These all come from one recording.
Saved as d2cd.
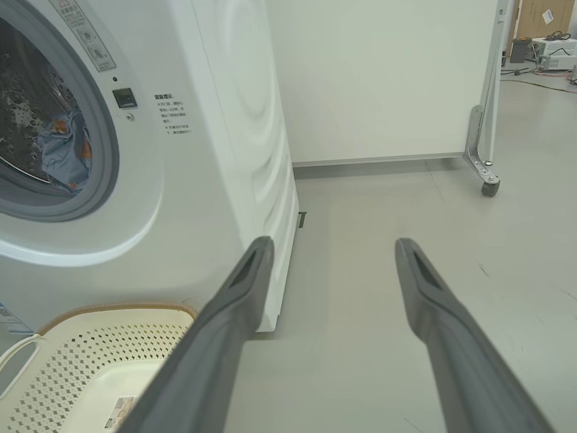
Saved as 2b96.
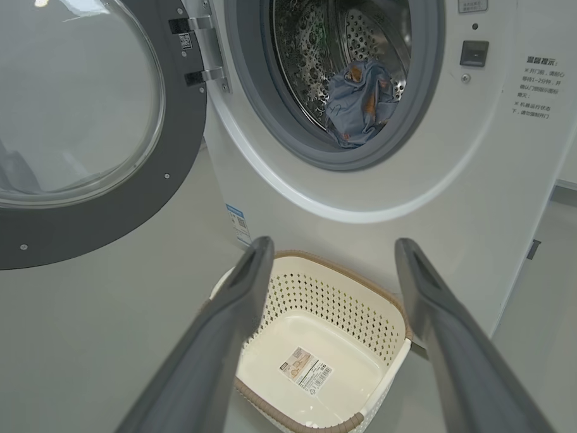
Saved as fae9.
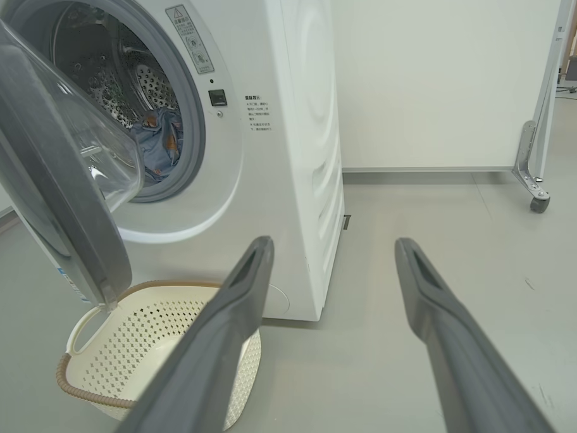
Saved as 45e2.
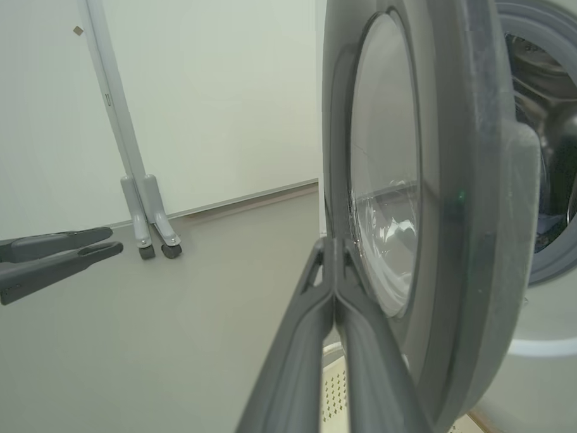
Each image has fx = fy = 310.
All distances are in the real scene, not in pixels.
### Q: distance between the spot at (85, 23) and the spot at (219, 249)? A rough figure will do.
739mm

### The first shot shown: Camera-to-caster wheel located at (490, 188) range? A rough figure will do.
878mm

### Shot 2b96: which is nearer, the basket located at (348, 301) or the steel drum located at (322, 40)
The basket

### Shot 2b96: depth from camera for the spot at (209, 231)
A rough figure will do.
868mm

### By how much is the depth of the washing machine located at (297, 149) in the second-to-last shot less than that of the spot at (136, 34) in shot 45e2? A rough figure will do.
481mm

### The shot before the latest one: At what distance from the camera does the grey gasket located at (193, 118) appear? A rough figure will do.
451mm

